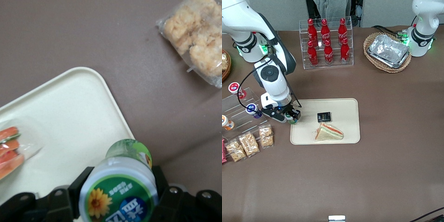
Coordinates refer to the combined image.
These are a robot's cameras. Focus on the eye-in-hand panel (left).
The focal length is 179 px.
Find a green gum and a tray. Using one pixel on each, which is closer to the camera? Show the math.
Green gum: pixel (120, 185), depth ≈ 11.6 cm
Tray: pixel (69, 115), depth ≈ 23.7 cm
Comparison: 11.6 < 23.7
Closer to the camera: green gum
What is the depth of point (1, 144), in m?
0.218
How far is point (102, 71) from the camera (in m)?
0.236
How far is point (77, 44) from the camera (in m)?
0.238
